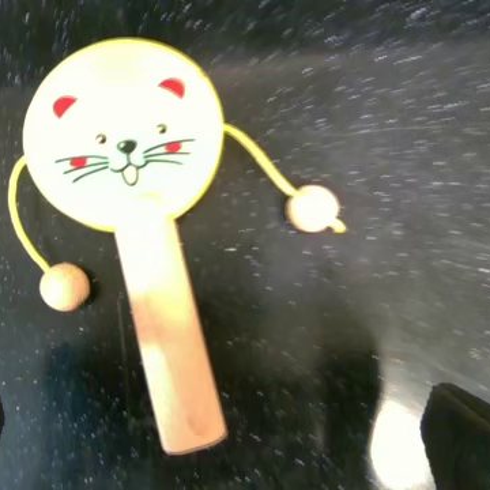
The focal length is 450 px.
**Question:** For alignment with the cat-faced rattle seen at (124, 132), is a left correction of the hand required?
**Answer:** Yes

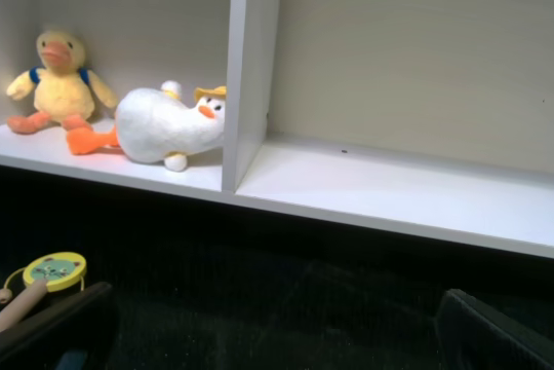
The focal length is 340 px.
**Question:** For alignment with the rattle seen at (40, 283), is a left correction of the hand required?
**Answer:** Yes

